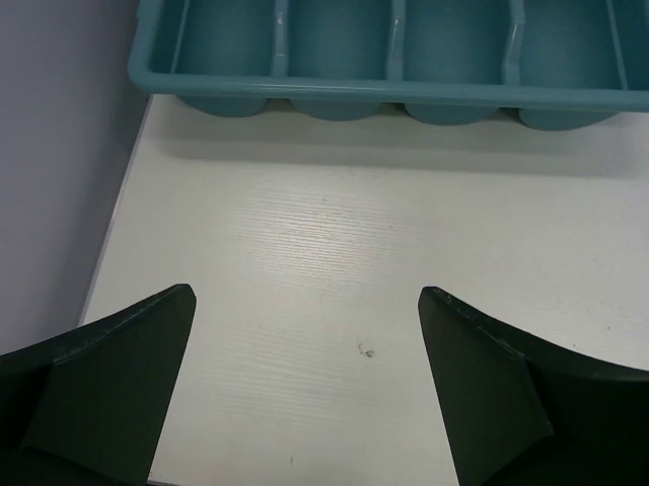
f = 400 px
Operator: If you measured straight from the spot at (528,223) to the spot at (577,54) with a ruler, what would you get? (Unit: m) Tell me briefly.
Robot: Close to 0.207m.
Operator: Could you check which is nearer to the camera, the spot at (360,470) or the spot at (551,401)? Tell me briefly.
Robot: Looks like the spot at (551,401).
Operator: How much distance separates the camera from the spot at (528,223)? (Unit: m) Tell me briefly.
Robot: 0.404m from the camera.
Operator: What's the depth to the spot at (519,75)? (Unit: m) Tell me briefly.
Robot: The spot at (519,75) sits about 0.392m away.
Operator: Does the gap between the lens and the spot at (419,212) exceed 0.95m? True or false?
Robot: False.
